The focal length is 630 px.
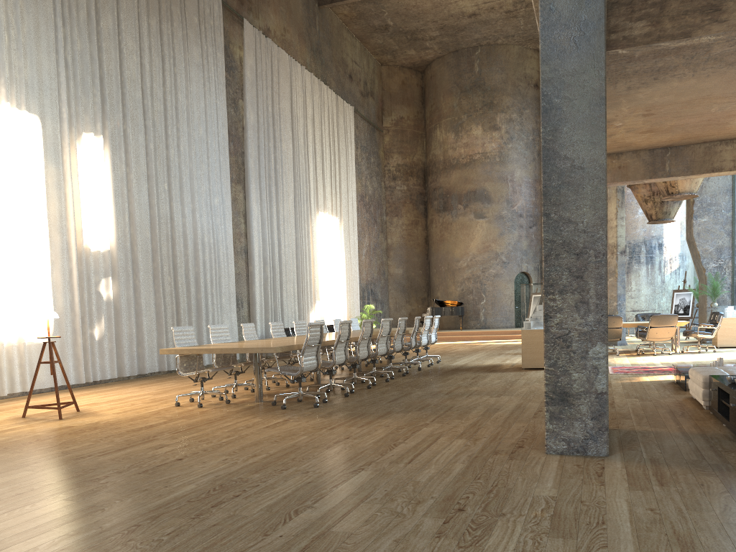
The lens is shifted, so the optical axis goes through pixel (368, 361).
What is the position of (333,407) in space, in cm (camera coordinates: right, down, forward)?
(-41, 55, 757)

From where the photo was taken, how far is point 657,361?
12210mm

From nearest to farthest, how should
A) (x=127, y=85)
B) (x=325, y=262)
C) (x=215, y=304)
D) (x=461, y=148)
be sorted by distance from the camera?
1. (x=127, y=85)
2. (x=215, y=304)
3. (x=325, y=262)
4. (x=461, y=148)

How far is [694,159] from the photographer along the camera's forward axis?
1101 cm

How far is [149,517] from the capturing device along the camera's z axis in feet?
11.6

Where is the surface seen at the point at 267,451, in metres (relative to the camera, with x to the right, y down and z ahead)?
(-0.83, 0.74, 5.21)

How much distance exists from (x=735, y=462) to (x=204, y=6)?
581 inches

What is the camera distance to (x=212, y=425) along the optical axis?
6583mm

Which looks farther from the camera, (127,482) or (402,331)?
(402,331)

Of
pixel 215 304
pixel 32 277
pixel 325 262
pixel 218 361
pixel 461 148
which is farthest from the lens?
pixel 461 148

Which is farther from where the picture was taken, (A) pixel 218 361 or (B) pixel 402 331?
(B) pixel 402 331

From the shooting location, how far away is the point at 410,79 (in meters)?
27.2

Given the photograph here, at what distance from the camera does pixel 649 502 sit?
3504 millimetres

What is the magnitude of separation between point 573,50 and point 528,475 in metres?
2.98

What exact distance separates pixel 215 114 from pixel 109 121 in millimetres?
3675

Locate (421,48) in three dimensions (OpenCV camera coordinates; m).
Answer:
(2.13, -12.43, 25.10)

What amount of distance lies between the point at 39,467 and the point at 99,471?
597 millimetres

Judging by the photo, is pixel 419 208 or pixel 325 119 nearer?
pixel 325 119

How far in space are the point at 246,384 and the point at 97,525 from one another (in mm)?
5633

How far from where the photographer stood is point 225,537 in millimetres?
3177

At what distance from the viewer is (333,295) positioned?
21.2 metres

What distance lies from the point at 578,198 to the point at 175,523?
3.45m

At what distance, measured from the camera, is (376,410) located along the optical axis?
7224mm
